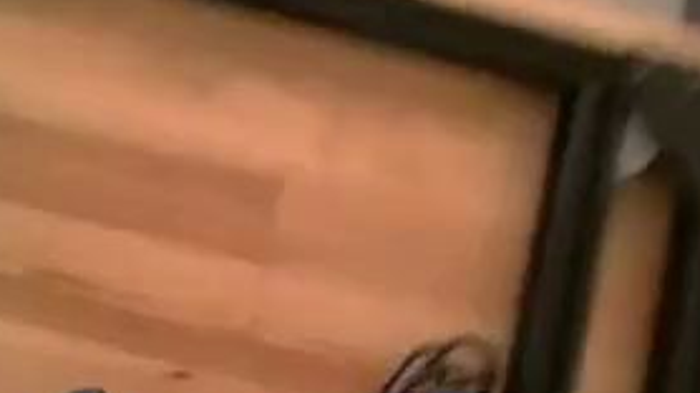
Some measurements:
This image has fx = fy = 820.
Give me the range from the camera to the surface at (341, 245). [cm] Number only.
32

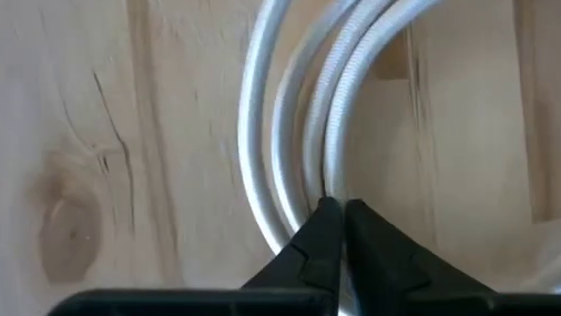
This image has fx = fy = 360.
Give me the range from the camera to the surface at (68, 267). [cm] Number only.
8

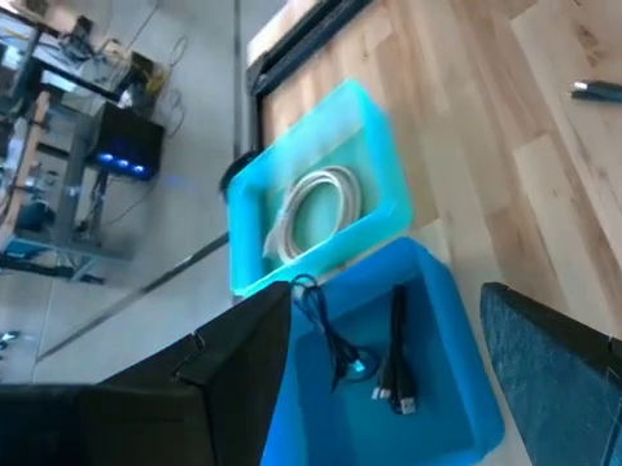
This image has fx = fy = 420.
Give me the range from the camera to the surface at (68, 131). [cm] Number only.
355

